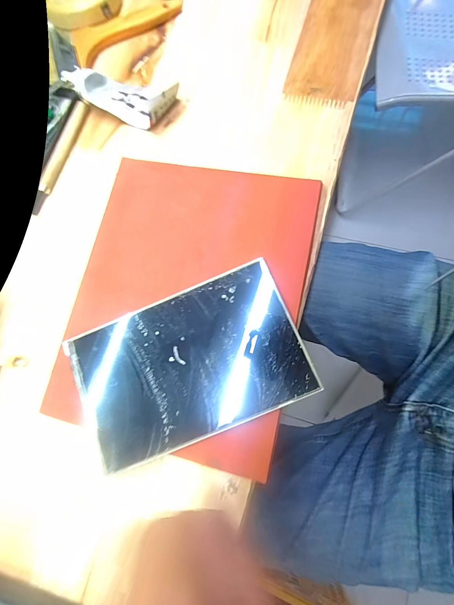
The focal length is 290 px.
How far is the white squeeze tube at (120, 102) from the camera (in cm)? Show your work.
Opposite edges: (61, 80), (177, 99)
Physical size ≈ 11.9 cm
Size in pixels = √((177 - 61)² + (99 - 80)²) = 118 px
Distance from the camera = focal length · physical size / size in pixels = 290 · 11.9 / 118 = 29.2 cm
